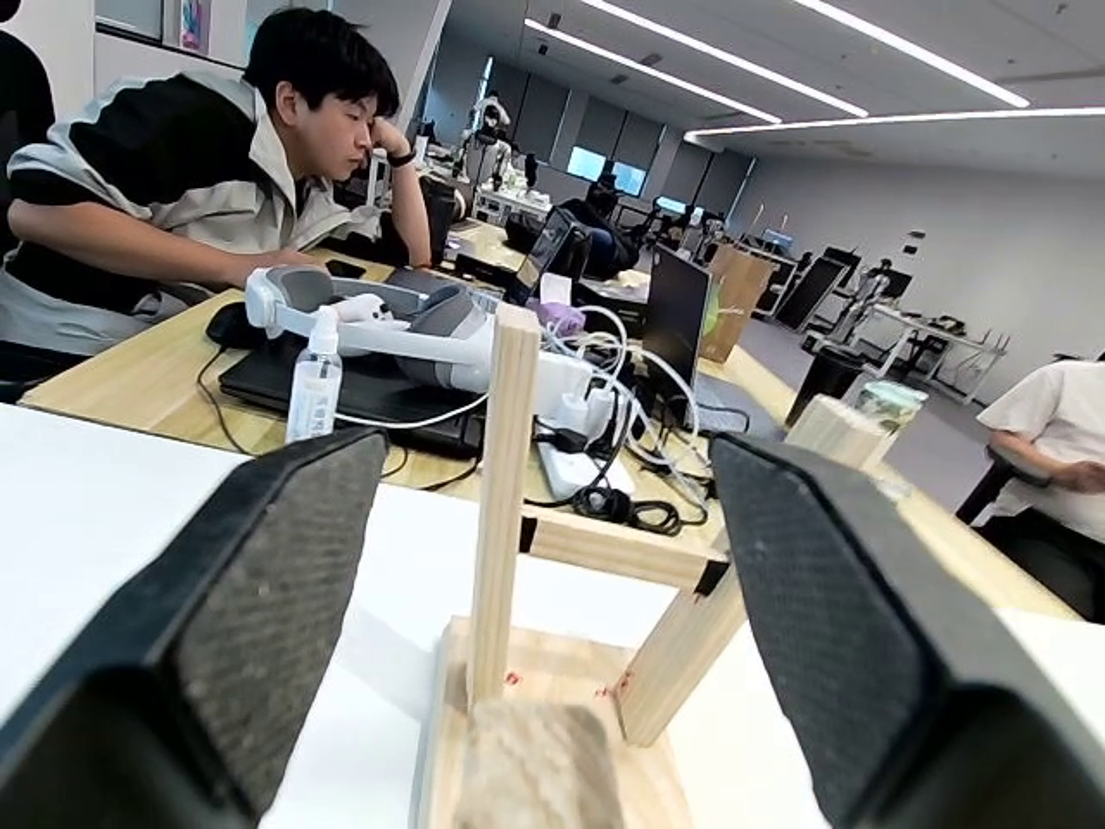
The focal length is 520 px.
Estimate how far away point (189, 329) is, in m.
0.637
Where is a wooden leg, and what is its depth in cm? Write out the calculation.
Position in the image: (696, 629)
Endpoints: (651, 633), (703, 672)
Size in pixels = √((703 − 651)² + (672 − 633)²) = 65 px
Physical size ≈ 3.5 cm
Distance = focal length × physical size / size in pixels = 520 × 3.5 / 65 = 28.0 cm
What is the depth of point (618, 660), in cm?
35.0
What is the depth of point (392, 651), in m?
0.331
